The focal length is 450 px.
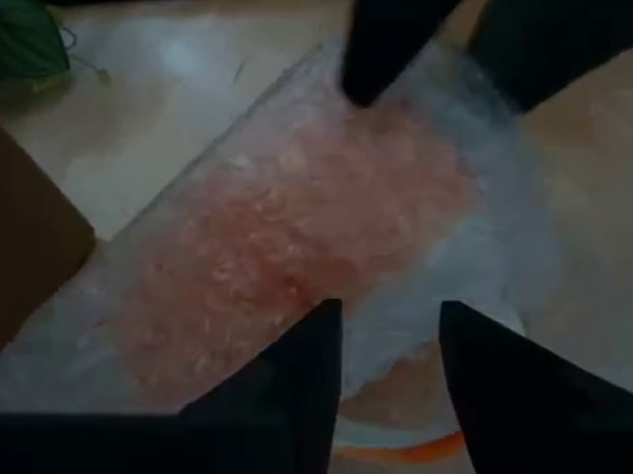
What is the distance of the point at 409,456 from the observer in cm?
14.9

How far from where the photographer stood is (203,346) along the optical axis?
150 millimetres

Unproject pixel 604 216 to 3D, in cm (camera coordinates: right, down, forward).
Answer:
(13.1, -1.0, 19.6)

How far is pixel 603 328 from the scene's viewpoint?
0.166 m

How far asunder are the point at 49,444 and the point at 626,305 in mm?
197

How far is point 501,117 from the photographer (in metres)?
0.135

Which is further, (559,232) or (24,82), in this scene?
(24,82)

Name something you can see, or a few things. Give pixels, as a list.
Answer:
- wrapped mug [302,250]

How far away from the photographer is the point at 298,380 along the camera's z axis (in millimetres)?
67

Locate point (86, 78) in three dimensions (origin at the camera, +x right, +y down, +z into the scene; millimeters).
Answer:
(-165, -114, 334)

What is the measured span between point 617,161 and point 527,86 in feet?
0.398

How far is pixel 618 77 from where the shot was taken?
25.1cm

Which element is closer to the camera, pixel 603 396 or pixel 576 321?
pixel 603 396

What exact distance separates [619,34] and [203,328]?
0.150 meters

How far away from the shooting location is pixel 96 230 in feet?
0.782

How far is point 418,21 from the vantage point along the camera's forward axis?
4.32 inches

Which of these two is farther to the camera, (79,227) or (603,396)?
(79,227)

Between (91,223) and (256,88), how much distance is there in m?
0.131
